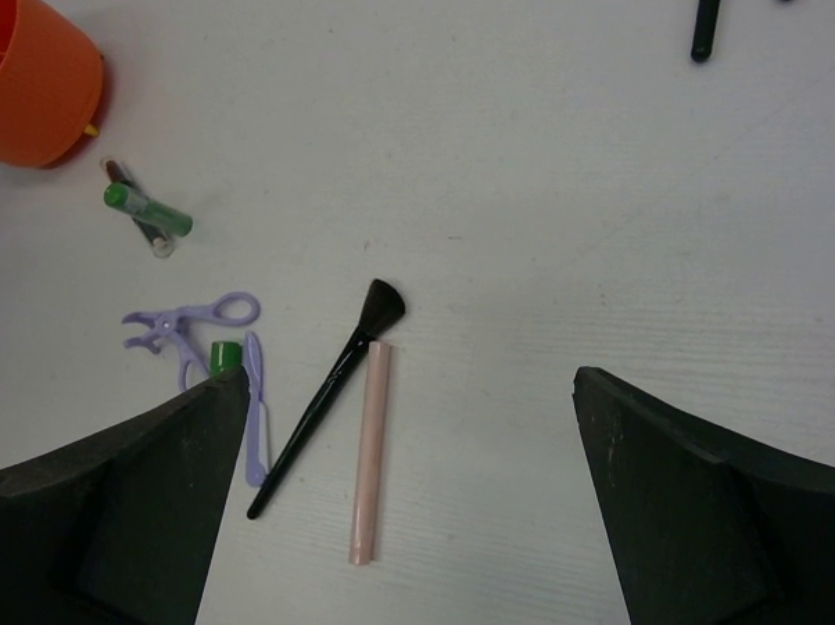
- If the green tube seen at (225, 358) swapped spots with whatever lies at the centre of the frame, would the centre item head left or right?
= left
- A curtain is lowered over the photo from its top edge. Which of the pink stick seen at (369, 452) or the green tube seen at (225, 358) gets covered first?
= the green tube
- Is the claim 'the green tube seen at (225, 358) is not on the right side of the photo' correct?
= yes
